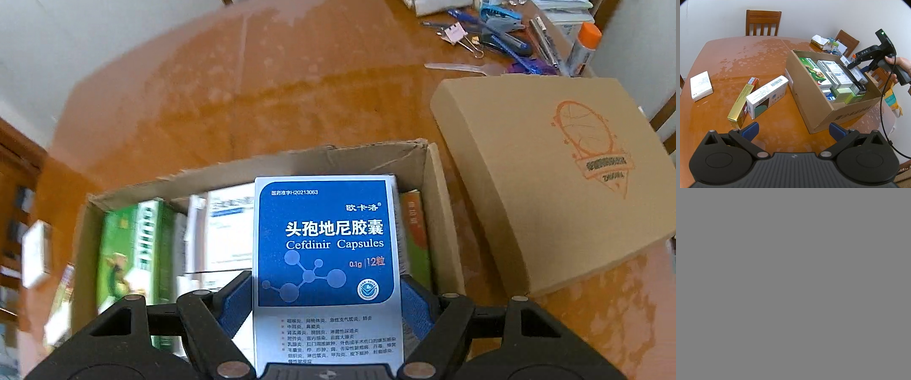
From the camera's point of view, is the open cardboard box near 814,104 more than 10cm away? (yes/no)
=> Yes.
Depth-wise, how much farther is the table near 737,57 than the spot at 791,125?
=> 12.3cm.
At what distance from the camera does the long narrow carton near 742,102 appear?
=> 21.6cm.
depth of the spot at 751,14 relative to the spot at 848,136, how much more
=> 68.2cm.
Find how much deeper the spot at 732,54 is than the spot at 746,85 in this image.
=> 13.8cm.
please estimate depth for the barcoded carton near 766,95
=> 22.3cm.
